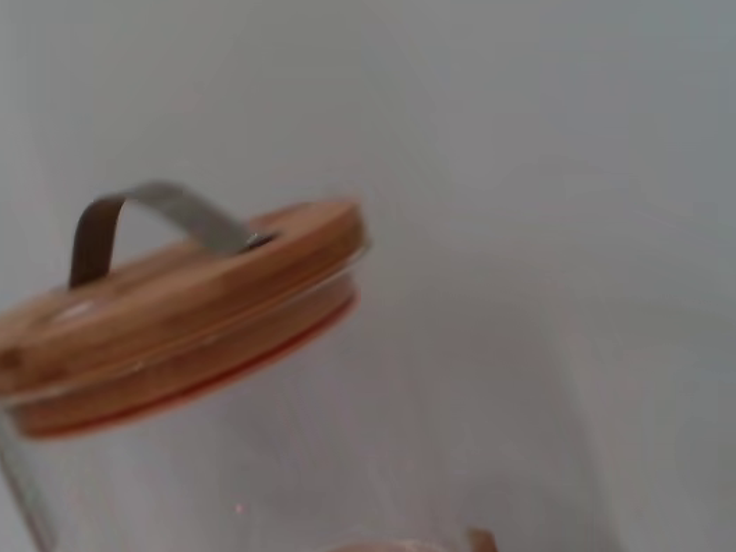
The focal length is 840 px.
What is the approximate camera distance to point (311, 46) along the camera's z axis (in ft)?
1.334

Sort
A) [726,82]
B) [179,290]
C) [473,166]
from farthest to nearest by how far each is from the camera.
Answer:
[473,166]
[726,82]
[179,290]

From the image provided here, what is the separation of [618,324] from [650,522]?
0.340 ft

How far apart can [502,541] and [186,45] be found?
0.306 m

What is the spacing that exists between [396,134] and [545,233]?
0.279ft

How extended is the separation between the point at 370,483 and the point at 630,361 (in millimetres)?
159

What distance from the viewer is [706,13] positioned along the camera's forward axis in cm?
35.0

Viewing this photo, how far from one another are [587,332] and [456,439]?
92 mm

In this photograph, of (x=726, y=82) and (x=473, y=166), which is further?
(x=473, y=166)

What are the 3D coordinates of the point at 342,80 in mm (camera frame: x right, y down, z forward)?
(-12, -94, 406)

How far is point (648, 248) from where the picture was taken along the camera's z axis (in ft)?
1.254

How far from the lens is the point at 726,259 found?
14.69 inches

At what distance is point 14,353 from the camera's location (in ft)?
0.809

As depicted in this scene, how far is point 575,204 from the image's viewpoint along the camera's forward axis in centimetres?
38.7

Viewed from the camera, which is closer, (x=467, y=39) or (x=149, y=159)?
(x=467, y=39)

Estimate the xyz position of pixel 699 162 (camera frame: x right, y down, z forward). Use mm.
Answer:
(143, -49, 366)

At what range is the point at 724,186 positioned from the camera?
1.198 feet

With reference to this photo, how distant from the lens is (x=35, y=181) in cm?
49.4

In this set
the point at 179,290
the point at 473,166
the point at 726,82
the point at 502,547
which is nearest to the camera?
the point at 179,290

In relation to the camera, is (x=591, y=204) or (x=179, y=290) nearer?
(x=179, y=290)

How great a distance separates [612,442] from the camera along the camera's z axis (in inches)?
16.30

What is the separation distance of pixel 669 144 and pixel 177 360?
23.6cm

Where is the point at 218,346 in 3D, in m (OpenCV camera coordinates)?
(-0.045, 0.021, 0.252)
